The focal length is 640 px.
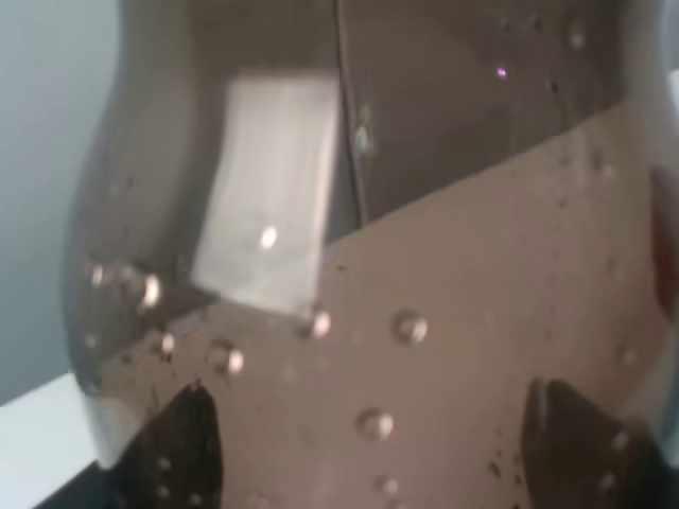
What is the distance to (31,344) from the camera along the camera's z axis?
1.234 feet

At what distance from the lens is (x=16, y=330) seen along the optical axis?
1.266 ft

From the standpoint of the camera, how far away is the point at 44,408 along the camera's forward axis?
0.318 meters

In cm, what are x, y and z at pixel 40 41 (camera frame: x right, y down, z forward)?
(-18.1, -12.8, 39.8)

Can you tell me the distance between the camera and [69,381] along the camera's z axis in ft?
1.107

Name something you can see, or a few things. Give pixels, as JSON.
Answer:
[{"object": "bottle", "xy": [424, 265]}]

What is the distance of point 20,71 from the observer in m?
0.397

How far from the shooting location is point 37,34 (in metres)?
0.396

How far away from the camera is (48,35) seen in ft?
1.309

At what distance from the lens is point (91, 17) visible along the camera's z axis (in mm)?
406
